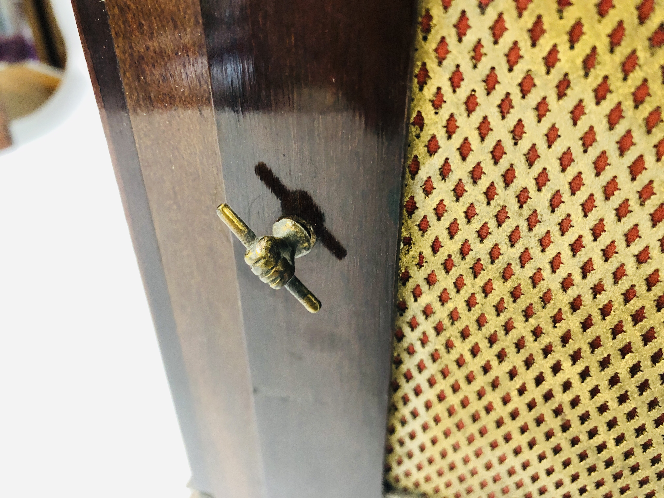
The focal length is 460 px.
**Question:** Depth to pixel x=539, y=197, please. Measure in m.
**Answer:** 0.132

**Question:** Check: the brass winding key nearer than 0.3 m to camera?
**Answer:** Yep.

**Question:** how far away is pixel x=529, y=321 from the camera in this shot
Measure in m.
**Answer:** 0.149

